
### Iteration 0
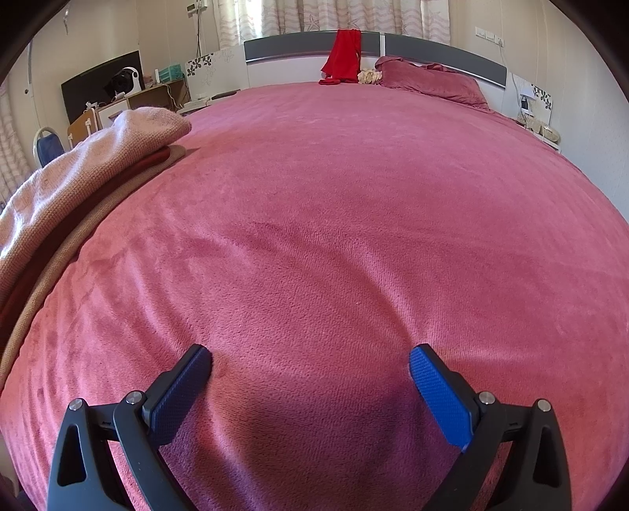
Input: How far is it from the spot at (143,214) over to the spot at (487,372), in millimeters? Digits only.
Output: 267
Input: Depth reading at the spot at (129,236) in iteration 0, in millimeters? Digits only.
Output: 160

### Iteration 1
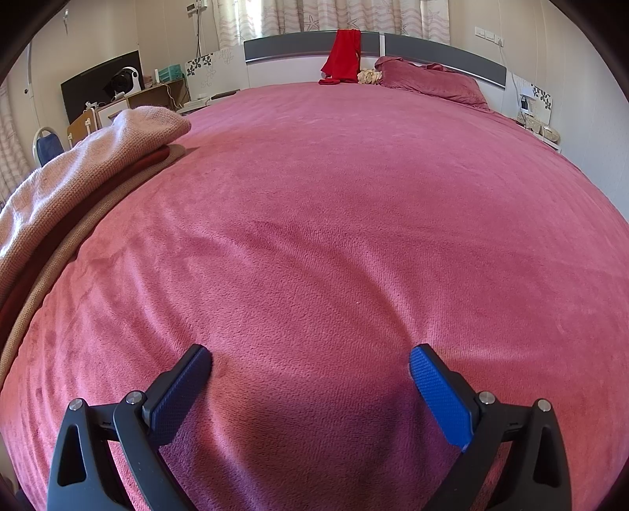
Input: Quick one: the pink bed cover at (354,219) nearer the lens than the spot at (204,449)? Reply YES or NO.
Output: NO
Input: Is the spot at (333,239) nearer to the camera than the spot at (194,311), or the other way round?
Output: spot at (194,311)
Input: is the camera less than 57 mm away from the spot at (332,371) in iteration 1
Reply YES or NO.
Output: NO
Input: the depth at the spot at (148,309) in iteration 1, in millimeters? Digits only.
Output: 111
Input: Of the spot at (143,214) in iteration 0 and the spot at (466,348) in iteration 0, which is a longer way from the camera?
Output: spot at (143,214) in iteration 0
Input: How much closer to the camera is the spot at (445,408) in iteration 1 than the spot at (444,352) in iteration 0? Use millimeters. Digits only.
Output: 28
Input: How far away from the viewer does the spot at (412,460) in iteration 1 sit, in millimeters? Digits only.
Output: 64
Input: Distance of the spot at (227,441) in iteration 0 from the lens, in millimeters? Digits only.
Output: 73
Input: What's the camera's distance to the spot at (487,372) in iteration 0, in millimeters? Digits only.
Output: 79
